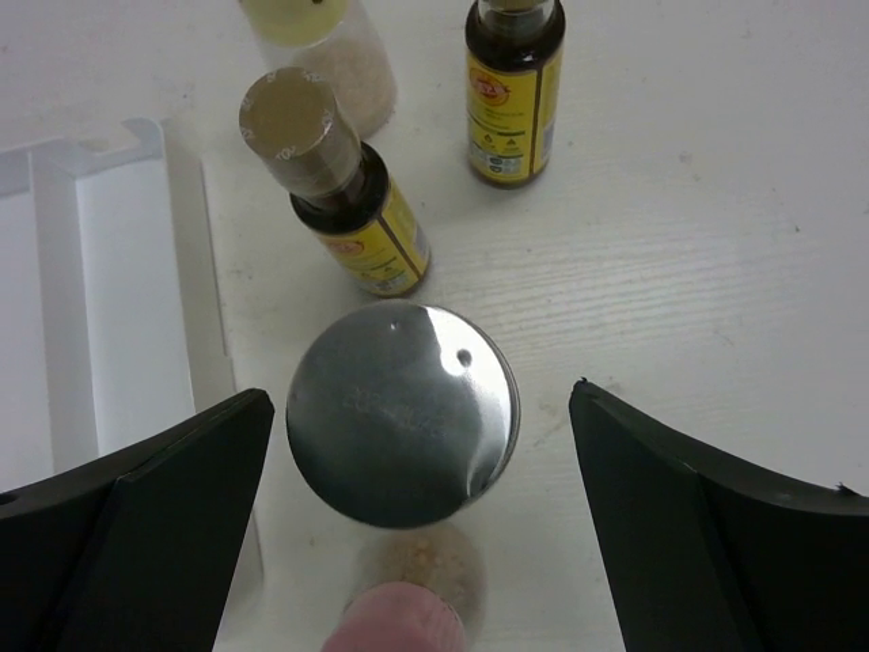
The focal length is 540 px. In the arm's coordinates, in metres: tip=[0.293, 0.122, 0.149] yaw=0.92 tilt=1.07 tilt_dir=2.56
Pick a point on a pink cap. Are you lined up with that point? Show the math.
Pink cap: pixel (399, 617)
Spot straight below the gripper: (418, 400)
Error right in the picture ≈ -0.012 m
Error up in the picture ≈ -0.067 m
Picture right, in the arm's axes = (cos(yaw), sin(yaw)) = (cos(0.92), sin(0.92)) = (0.606, 0.796)
Picture up, in the arm's axes = (-sin(yaw), cos(yaw)) = (-0.796, 0.606)
Move = error right * picture right + error up * picture up = -0.012 * (0.606, 0.796) + (-0.067) * (-0.796, 0.606) = (0.046, -0.050) m
Goal = tip + move = (0.293, 0.122) + (0.046, -0.050) = (0.339, 0.072) m
Distance to move = sqrt(0.046^2 + (-0.050)^2) = 0.068 m
Lined up (within 0.02 m)? 0.068 >= 0.02, so no
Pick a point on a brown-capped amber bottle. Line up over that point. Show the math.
Brown-capped amber bottle: pixel (513, 37)
Spot straight below the gripper: (418, 400)
Error right in the picture ≈ 0.033 m
Error up in the picture ≈ 0.125 m
Picture right, in the arm's axes = (cos(yaw), sin(yaw)) = (cos(0.92), sin(0.92)) = (0.606, 0.796)
Picture up, in the arm's axes = (-sin(yaw), cos(yaw)) = (-0.796, 0.606)
Move = error right * picture right + error up * picture up = 0.033 * (0.606, 0.796) + 0.125 * (-0.796, 0.606) = (-0.080, 0.102) m
Goal = tip + move = (0.293, 0.122) + (-0.080, 0.102) = (0.213, 0.224) m
Distance to move = sqrt((-0.080)^2 + 0.102^2) = 0.130 m
Already lined up (within 0.02 m)? 0.130 >= 0.02, so no
